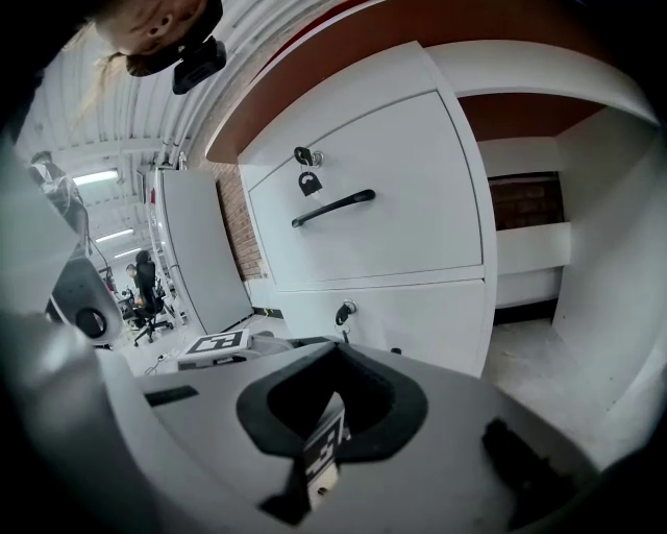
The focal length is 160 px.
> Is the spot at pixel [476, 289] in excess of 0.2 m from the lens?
No
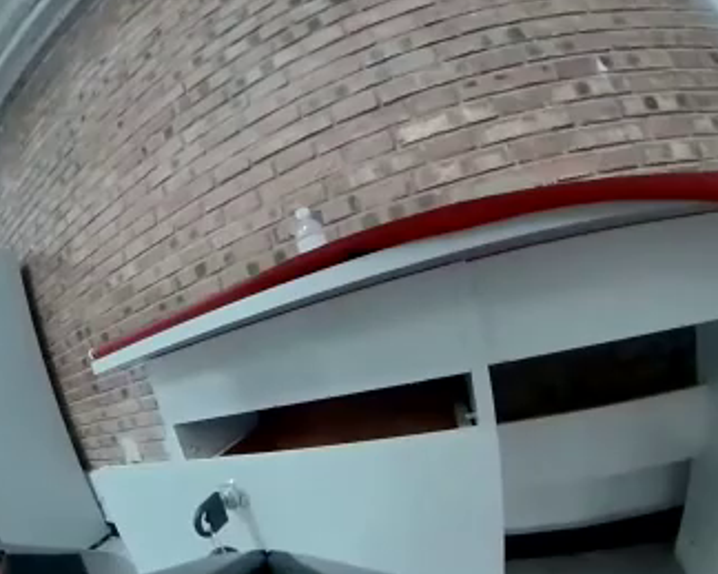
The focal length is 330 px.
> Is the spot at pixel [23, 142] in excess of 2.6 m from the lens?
No
